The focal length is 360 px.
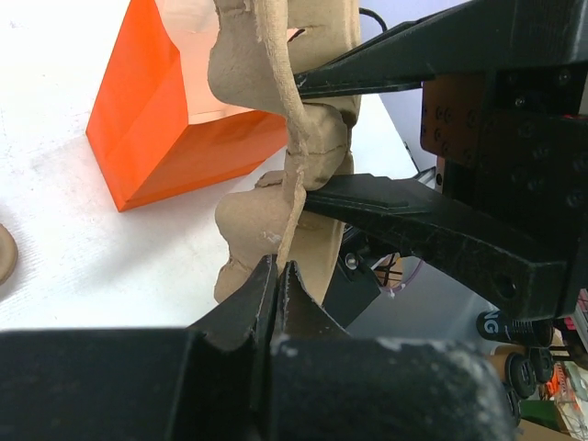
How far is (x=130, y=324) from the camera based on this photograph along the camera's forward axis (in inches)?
17.13

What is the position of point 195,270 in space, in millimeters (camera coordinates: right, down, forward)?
(-133, 63, 495)

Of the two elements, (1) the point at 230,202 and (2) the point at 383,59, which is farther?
(1) the point at 230,202

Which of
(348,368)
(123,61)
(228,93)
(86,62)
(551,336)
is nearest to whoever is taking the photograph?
(348,368)

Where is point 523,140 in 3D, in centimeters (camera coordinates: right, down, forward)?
(7.6, -2.8, 11.7)

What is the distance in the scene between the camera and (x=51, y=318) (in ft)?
1.289

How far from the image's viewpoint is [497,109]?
12.8cm

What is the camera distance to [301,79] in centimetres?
14.3

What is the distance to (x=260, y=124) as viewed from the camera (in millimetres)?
324

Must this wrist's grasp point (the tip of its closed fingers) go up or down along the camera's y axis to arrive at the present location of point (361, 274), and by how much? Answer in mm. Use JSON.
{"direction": "down", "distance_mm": 74}

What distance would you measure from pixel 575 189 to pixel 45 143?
1.655 ft

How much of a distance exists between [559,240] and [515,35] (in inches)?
2.38

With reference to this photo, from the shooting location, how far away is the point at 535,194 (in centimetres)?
11.5

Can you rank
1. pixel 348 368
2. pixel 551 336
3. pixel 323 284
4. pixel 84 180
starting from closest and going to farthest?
pixel 348 368 → pixel 323 284 → pixel 84 180 → pixel 551 336

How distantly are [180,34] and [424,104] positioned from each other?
17.7cm

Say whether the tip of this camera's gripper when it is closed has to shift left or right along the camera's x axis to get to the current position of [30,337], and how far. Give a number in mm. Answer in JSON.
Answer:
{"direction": "left", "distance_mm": 19}

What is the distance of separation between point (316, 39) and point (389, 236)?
0.084 meters

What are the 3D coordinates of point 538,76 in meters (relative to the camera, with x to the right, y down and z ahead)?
(0.081, -0.048, 0.117)

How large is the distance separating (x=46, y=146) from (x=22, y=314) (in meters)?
0.195

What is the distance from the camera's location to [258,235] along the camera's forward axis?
0.470 ft

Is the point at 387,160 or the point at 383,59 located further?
the point at 387,160

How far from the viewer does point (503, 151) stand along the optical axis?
0.414ft

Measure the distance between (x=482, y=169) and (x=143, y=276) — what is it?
16.54 inches

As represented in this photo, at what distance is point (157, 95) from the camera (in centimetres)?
27.6

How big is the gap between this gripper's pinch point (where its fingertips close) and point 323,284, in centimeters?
7.4

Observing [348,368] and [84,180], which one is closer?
[348,368]

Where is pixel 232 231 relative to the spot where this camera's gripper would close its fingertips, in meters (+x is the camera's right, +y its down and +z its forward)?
(-0.021, -0.014, 0.007)
